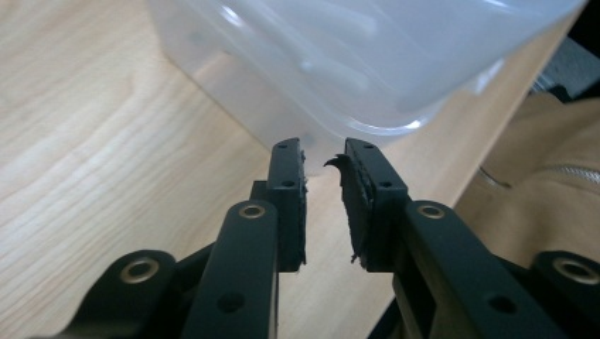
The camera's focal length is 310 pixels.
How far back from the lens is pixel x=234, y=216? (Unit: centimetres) 7.6 centimetres.
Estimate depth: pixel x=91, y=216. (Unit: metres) 0.200 metres.
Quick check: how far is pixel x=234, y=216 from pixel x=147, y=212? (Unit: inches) 6.3 inches.
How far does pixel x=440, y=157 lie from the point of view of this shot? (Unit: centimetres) 26.9 centimetres.
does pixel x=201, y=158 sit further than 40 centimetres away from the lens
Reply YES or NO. NO.
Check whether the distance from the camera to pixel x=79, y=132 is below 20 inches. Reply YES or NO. YES.
